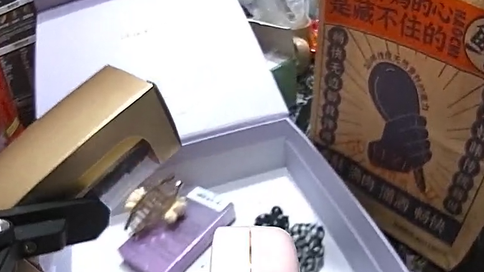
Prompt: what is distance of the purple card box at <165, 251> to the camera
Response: Depth: 28.2 centimetres.

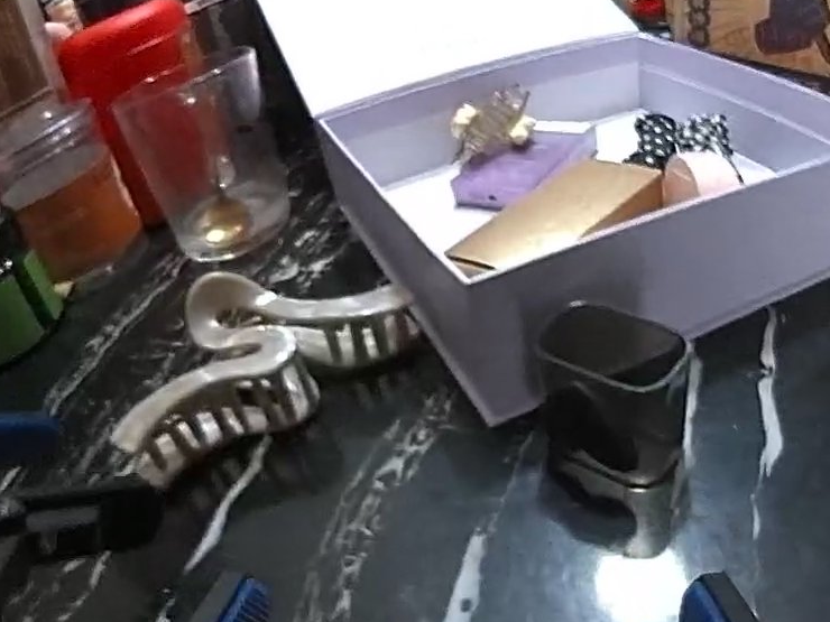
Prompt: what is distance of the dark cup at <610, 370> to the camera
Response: Depth: 20.3 centimetres.

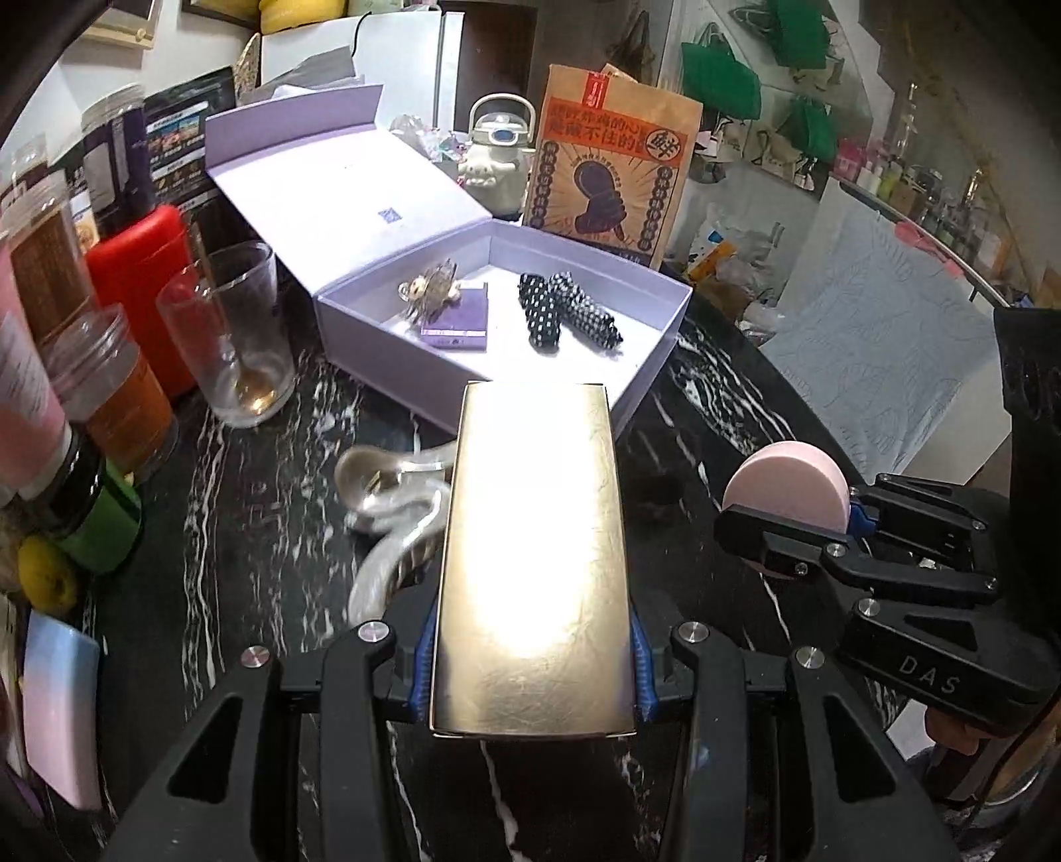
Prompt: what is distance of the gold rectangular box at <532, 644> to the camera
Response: Depth: 8.1 centimetres.

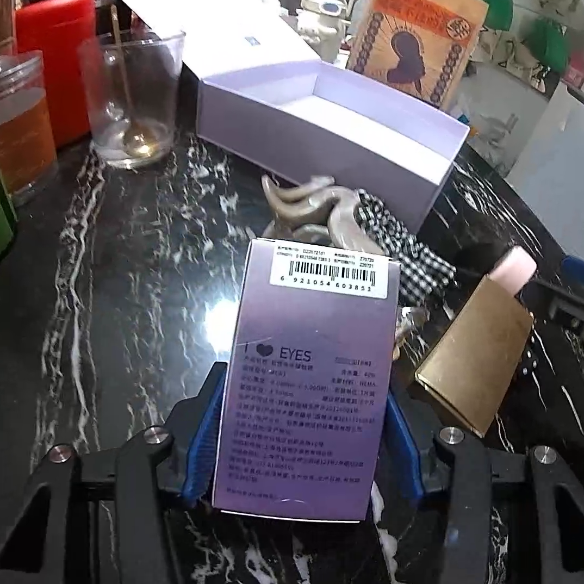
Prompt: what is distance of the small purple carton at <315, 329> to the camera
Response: Depth: 10.0 centimetres.

